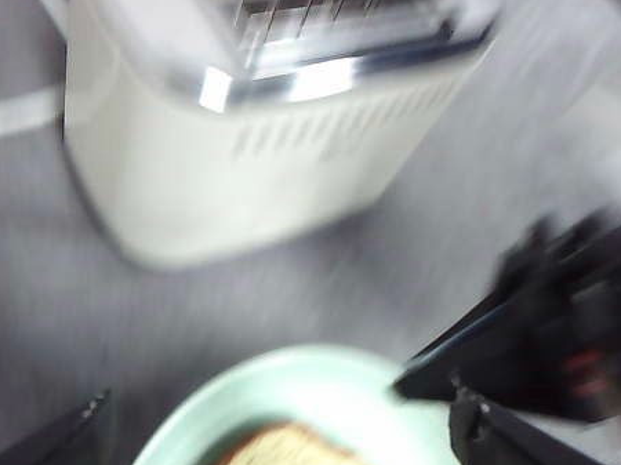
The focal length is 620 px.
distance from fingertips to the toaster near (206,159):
23.3 cm
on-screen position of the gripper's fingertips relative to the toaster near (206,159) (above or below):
below
